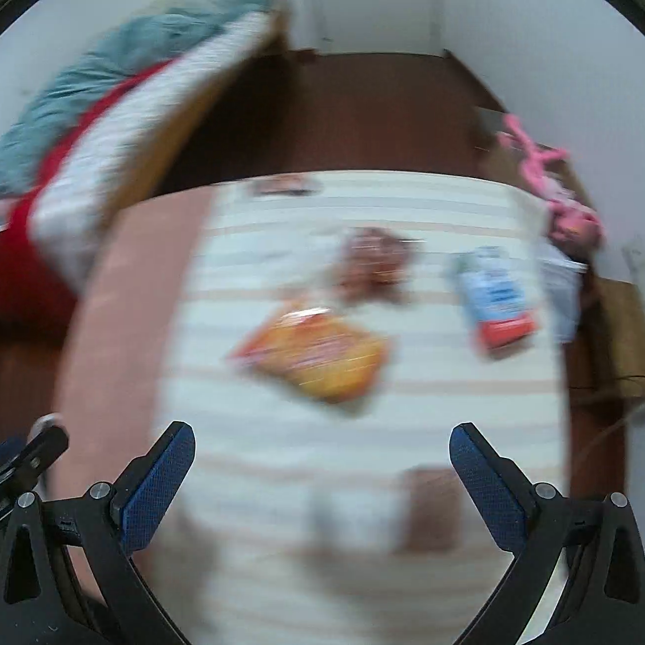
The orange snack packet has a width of 7 cm.
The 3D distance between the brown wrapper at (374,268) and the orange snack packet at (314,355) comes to 9 cm.
